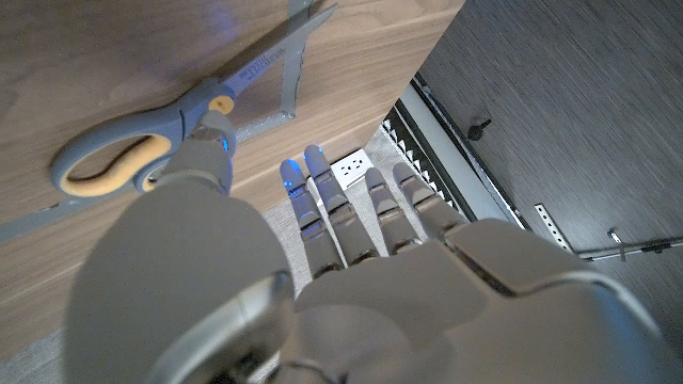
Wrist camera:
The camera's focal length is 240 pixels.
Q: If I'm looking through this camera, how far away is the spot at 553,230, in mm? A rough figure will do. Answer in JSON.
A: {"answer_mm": 1328}
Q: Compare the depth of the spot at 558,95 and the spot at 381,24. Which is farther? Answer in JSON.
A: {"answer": "spot at 558,95"}
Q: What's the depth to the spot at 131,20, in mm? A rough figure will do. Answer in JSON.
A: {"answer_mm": 106}
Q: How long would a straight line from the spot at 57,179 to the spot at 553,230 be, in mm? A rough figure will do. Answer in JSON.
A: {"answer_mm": 1826}
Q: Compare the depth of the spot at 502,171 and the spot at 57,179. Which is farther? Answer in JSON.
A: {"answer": "spot at 502,171"}
